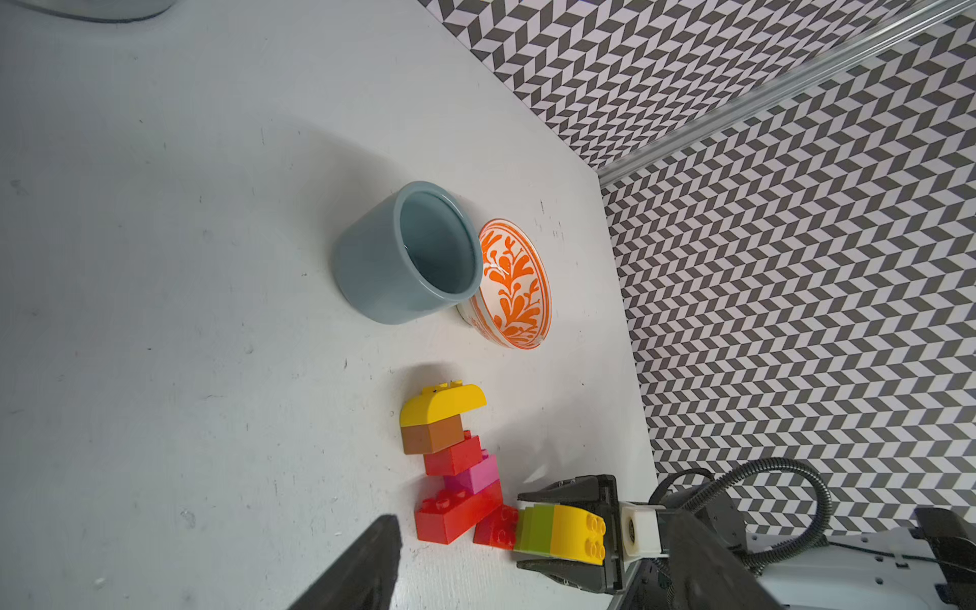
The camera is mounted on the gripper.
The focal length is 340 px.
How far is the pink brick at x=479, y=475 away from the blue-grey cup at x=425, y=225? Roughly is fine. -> approx. 0.19m
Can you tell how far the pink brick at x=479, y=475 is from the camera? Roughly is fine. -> approx. 0.28m
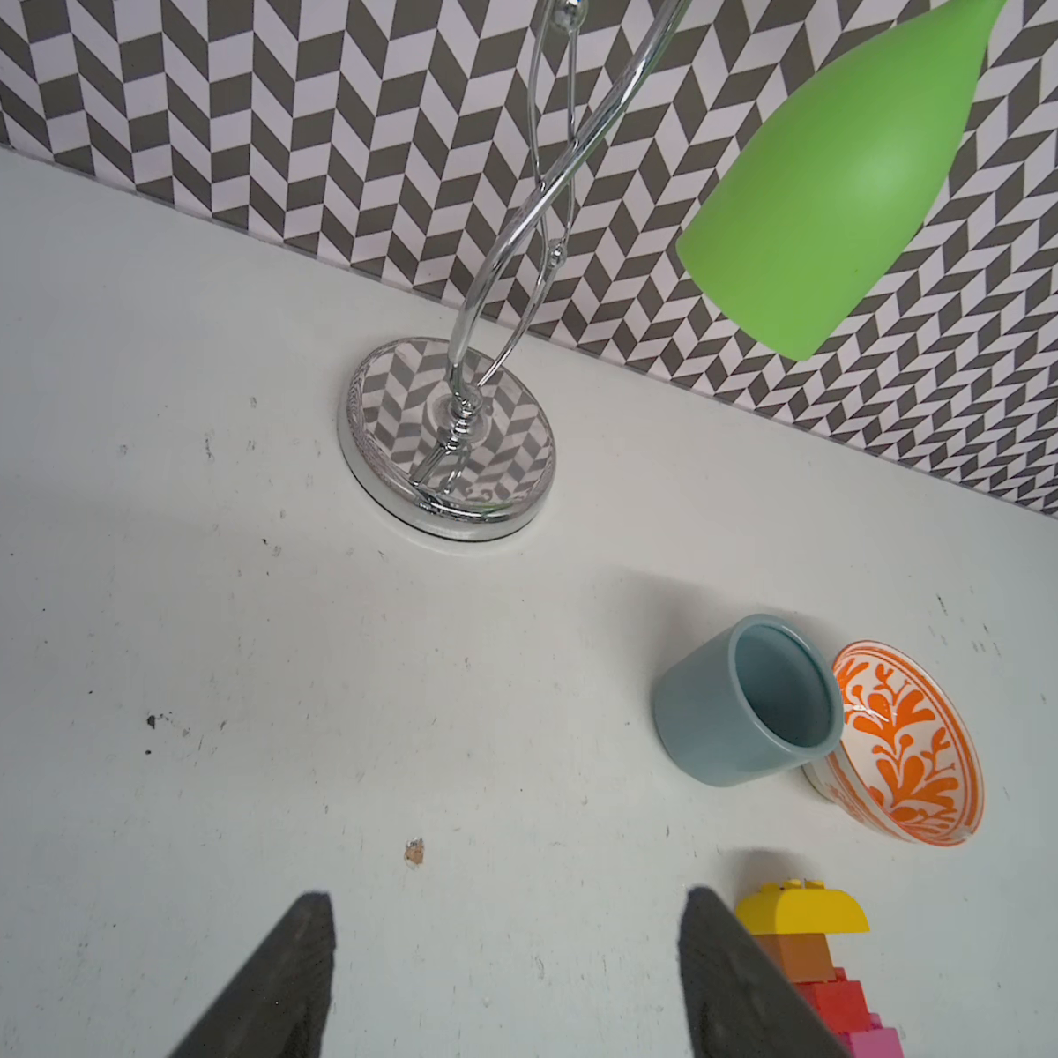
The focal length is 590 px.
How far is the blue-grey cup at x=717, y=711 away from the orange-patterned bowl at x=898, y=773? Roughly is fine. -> approx. 0.17m
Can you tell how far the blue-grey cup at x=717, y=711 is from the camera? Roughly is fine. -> approx. 0.31m
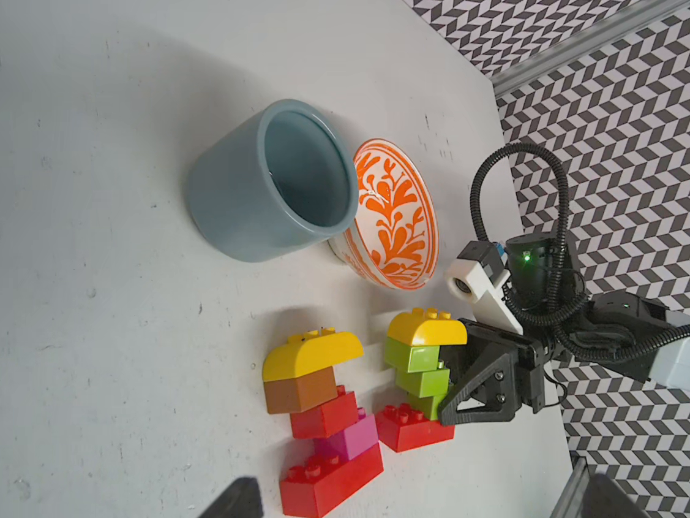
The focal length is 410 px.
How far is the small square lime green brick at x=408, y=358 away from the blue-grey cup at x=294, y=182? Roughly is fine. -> approx. 0.15m
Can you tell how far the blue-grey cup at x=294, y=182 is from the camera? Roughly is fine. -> approx. 0.28m
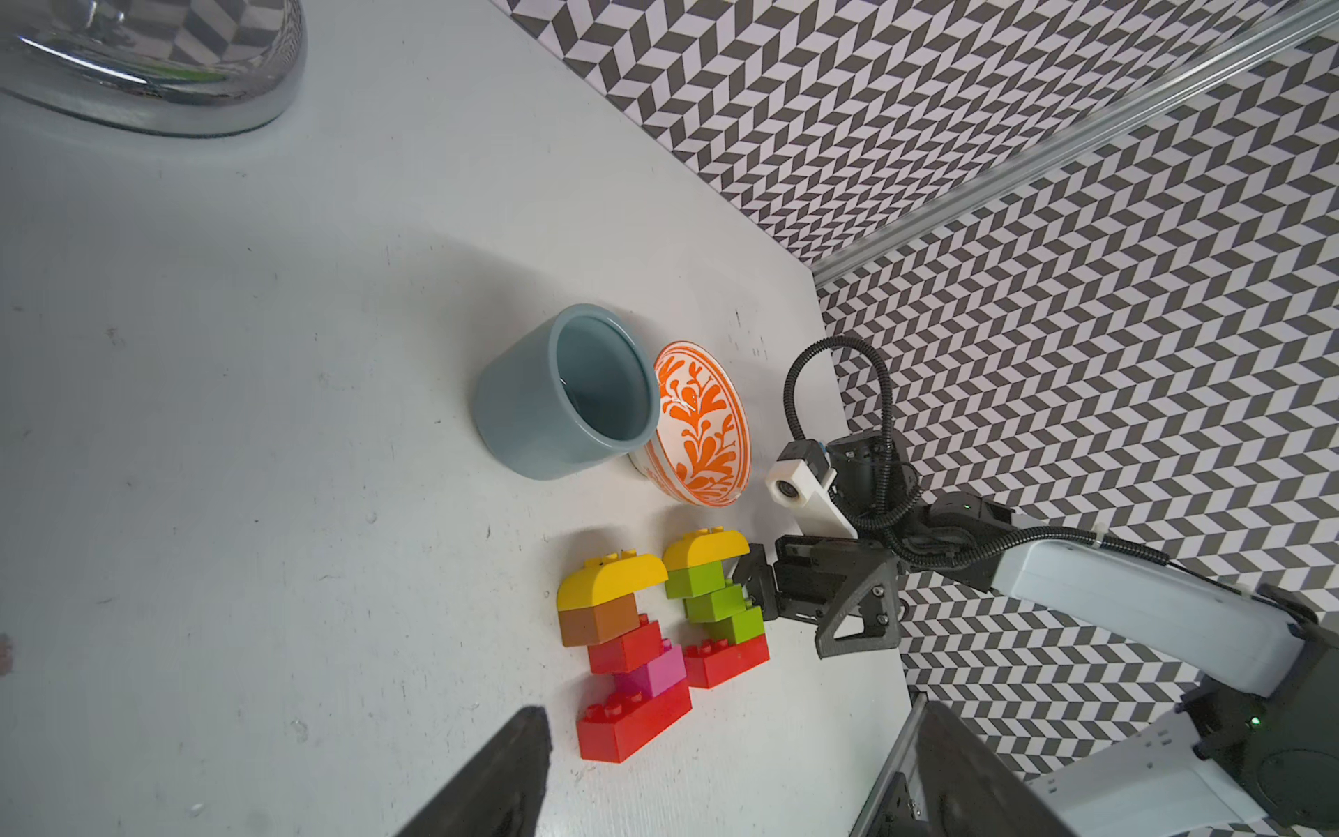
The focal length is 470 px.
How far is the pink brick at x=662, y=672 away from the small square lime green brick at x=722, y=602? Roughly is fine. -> approx. 0.07m
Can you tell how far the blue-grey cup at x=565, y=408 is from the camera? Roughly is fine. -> approx. 0.22m
